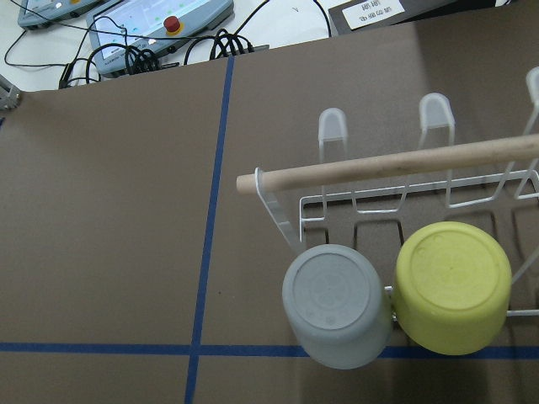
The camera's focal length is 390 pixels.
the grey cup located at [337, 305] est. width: 0.056 metres
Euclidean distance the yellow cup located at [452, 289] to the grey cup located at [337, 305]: 0.061 metres
